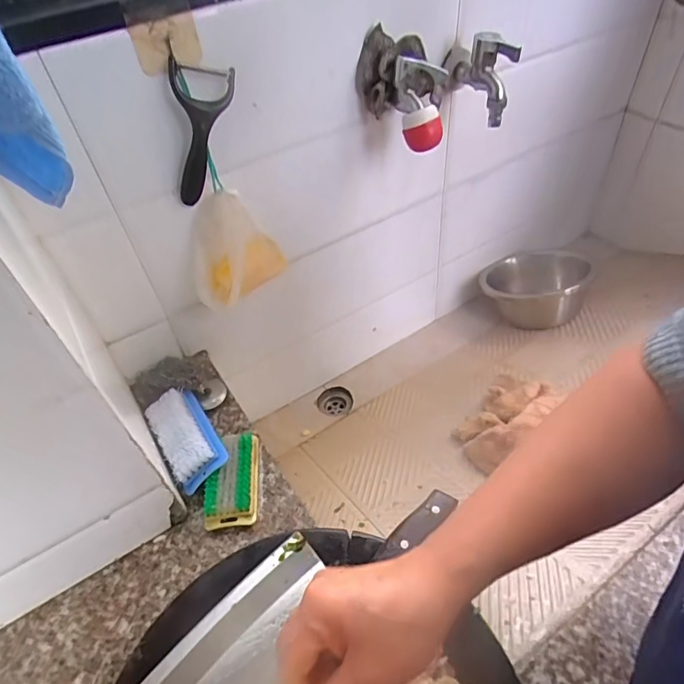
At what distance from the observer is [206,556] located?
1.553ft

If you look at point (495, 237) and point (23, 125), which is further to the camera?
point (495, 237)

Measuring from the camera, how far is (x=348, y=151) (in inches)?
23.87

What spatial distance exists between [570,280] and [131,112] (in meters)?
0.743

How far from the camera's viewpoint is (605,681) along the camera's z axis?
1.257 ft

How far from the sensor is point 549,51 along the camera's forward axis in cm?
58.9

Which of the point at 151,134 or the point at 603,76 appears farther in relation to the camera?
the point at 603,76

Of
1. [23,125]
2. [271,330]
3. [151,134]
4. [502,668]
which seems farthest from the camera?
[271,330]

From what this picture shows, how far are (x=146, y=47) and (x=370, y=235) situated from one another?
35.6 cm

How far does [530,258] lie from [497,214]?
99 mm

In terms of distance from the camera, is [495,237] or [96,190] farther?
[495,237]

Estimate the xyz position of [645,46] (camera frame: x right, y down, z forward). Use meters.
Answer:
(0.521, -0.507, 0.827)

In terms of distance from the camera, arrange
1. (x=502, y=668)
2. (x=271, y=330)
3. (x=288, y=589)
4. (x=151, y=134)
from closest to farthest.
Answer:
(x=502, y=668) → (x=288, y=589) → (x=151, y=134) → (x=271, y=330)

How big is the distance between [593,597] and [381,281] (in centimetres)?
49.2

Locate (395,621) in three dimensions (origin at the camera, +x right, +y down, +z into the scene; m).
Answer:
(0.029, 0.152, 0.262)

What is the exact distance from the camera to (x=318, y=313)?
2.390 feet

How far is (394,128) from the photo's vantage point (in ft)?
1.842

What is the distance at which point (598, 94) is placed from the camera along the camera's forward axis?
841mm

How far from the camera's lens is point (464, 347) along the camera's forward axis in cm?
86.1

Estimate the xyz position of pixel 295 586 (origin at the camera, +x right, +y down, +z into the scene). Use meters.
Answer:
(-0.040, 0.207, 0.407)

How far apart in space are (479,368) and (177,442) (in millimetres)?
481

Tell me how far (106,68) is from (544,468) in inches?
18.17

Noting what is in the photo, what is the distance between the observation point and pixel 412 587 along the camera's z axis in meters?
0.271
